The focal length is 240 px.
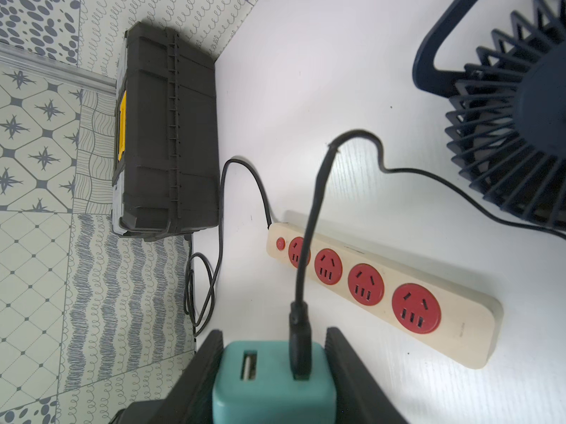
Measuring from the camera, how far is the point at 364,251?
10.48 inches

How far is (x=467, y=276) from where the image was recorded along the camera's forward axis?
0.205 meters

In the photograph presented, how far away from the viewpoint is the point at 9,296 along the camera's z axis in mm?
454

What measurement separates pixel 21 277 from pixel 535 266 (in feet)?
2.573

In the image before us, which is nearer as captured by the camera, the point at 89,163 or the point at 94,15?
the point at 94,15

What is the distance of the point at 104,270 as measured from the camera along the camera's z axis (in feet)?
1.853

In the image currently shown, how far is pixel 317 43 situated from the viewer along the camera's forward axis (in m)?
0.342

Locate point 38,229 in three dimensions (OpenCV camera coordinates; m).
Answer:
(-0.539, 0.037, 0.498)

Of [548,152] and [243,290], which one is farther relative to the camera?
[243,290]

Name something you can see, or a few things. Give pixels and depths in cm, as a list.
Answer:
- boxy teal adapter (266, 400): 6.9 cm

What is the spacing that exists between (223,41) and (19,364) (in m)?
0.767

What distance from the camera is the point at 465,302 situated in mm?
183

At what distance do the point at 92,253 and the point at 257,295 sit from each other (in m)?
0.443

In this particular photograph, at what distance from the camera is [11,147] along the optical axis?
490mm

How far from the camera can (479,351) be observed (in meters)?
0.174

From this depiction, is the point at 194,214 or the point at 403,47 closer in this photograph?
the point at 403,47

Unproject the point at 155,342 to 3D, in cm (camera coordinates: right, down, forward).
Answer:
(-33.7, 32.1, 61.4)

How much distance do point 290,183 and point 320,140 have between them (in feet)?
0.248
